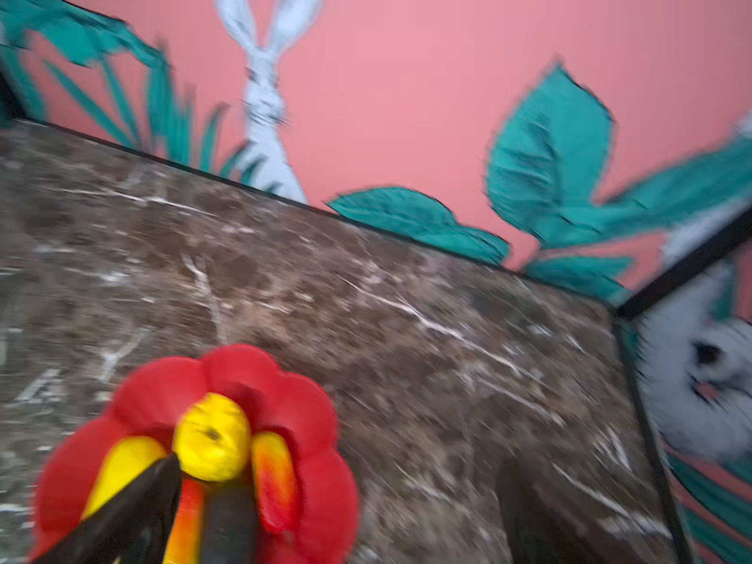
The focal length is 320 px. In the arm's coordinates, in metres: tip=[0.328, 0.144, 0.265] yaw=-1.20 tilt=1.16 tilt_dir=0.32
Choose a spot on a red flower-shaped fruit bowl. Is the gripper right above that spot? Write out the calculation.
Red flower-shaped fruit bowl: pixel (288, 406)
Spot straight below the gripper: (303, 531)
Offset right in the image ≈ -0.021 m
Offset up in the image ≈ 0.097 m
Image right, in the arm's axes = (cos(yaw), sin(yaw)) = (cos(-1.20), sin(-1.20)) = (0.362, -0.932)
Image up, in the arm's axes = (-sin(yaw), cos(yaw)) = (0.932, 0.362)
Move = offset right × image right + offset up × image up = -0.021 × (0.362, -0.932) + 0.097 × (0.932, 0.362) = (0.083, 0.055) m
Goal = tip + move = (0.328, 0.144) + (0.083, 0.055) = (0.411, 0.199) m
Length of the move = √(0.083² + 0.055²) = 0.100 m
Lined up (within 0.02 m)? 0.100 ≥ 0.02, so no
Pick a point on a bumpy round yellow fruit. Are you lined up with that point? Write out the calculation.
Bumpy round yellow fruit: pixel (213, 427)
Spot straight below the gripper: (303, 531)
Offset right in the image ≈ -0.082 m
Offset up in the image ≈ 0.065 m
Image right, in the arm's axes = (cos(yaw), sin(yaw)) = (cos(-1.20), sin(-1.20)) = (0.362, -0.932)
Image up, in the arm's axes = (-sin(yaw), cos(yaw)) = (0.932, 0.362)
Move = offset right × image right + offset up × image up = -0.082 × (0.362, -0.932) + 0.065 × (0.932, 0.362) = (0.031, 0.100) m
Goal = tip + move = (0.328, 0.144) + (0.031, 0.100) = (0.359, 0.244) m
Length of the move = √(0.031² + 0.100²) = 0.105 m
Lined up (within 0.02 m)? 0.105 ≥ 0.02, so no
